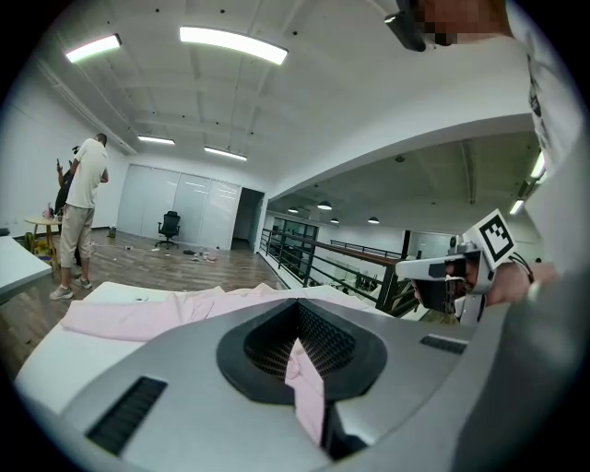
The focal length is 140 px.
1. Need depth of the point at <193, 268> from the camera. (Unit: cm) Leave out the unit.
228.8
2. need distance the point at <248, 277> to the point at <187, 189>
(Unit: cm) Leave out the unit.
378.3
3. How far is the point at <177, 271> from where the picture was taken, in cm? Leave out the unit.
190.8
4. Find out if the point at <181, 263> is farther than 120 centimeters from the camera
Yes
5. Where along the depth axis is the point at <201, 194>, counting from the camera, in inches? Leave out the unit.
164.2
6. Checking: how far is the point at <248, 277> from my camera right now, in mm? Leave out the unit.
2776
